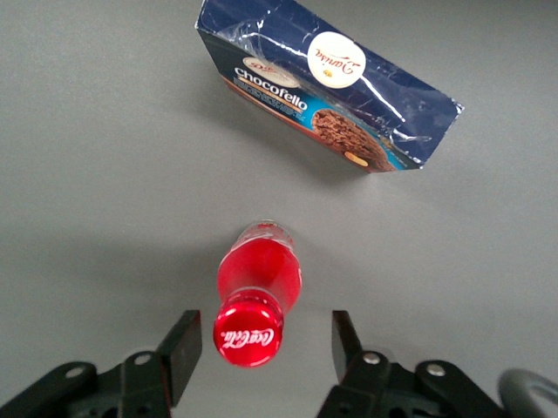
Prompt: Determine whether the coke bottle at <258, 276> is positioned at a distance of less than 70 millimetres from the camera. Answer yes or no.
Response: no

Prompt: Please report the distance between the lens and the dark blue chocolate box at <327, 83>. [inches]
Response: 7.3

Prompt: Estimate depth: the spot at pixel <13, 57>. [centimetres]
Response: 29.5

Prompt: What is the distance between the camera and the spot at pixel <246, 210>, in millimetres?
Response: 310

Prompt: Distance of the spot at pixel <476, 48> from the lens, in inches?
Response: 12.0

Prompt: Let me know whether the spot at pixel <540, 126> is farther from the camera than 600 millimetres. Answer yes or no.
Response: no

